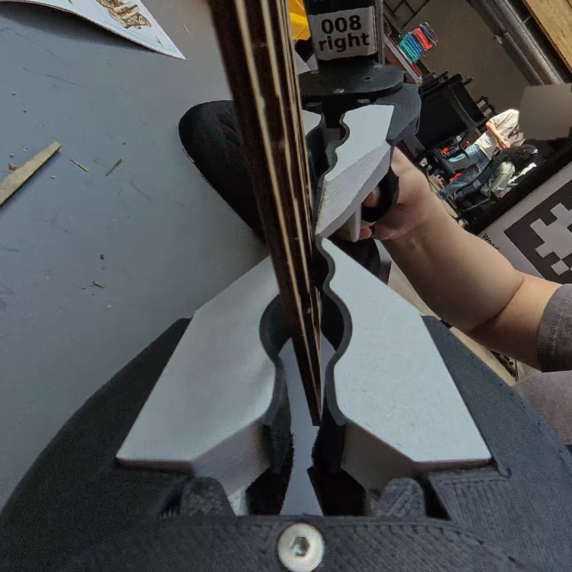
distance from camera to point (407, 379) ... 0.077 meters
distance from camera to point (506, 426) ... 0.068 meters
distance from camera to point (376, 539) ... 0.051 meters
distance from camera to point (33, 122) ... 0.174 meters
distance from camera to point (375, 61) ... 0.244 meters
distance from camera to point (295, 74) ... 0.114 meters
